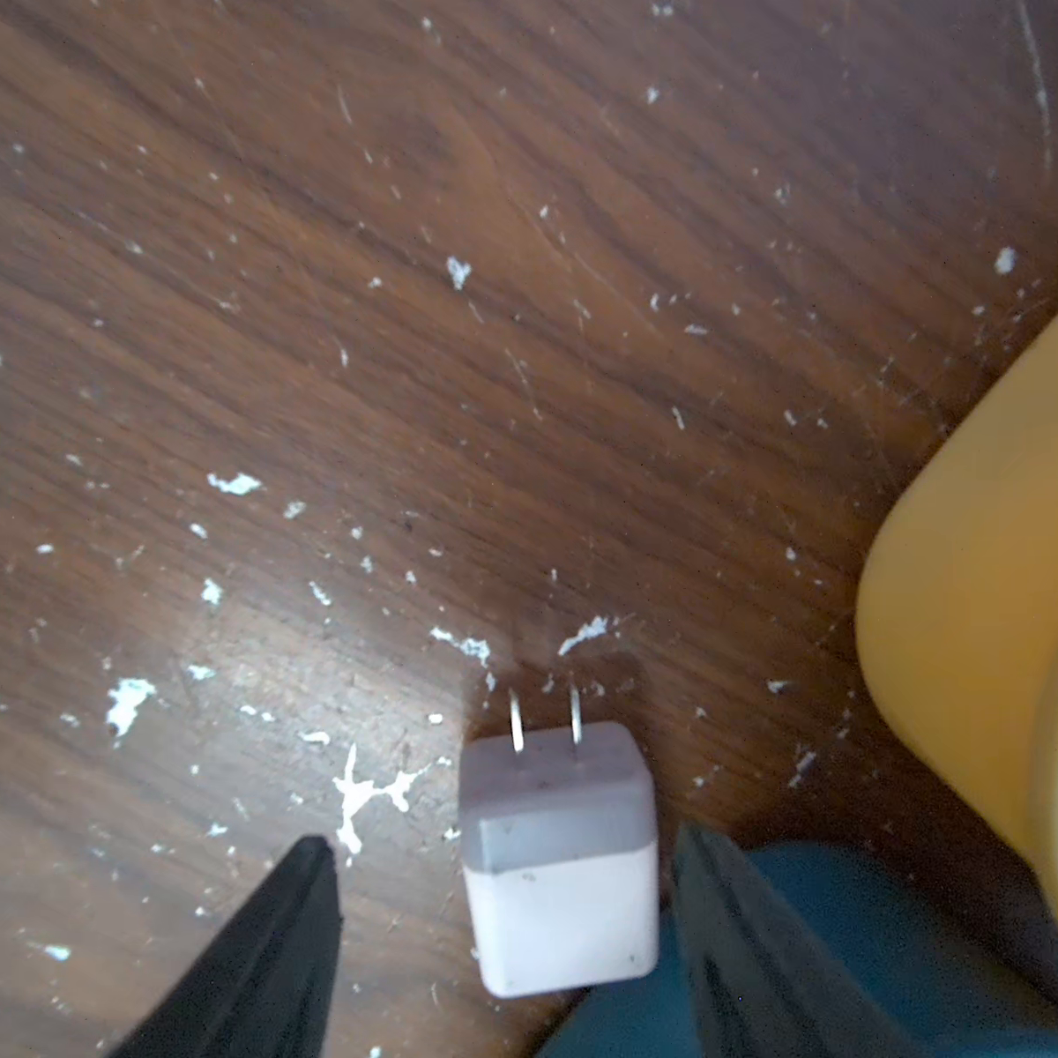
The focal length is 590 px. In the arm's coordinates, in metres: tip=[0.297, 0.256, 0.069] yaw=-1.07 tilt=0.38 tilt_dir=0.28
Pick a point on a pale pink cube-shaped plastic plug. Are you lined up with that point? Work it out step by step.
Pale pink cube-shaped plastic plug: at (561, 880)
Going straight down, the gripper lands at: (472, 730)
Offset right in the image ≈ 0.017 m
Offset up in the image ≈ -0.021 m
Image right, in the arm's axes = (cos(yaw), sin(yaw)) = (cos(-1.07), sin(-1.07)) = (0.480, -0.877)
Image up, in the arm's axes = (-sin(yaw), cos(yaw)) = (0.877, 0.480)
Move = offset right × image right + offset up × image up = 0.017 × (0.480, -0.877) + (-0.021) × (0.877, 0.480) = (-0.010, -0.025) m
New position = tip + move = (0.297, 0.256) + (-0.010, -0.025) = (0.287, 0.231) m
Length of the move = √((-0.010)² + (-0.025)²) = 0.027 m
Lined up (within 0.02 m)? 0.027 ≥ 0.02, so no
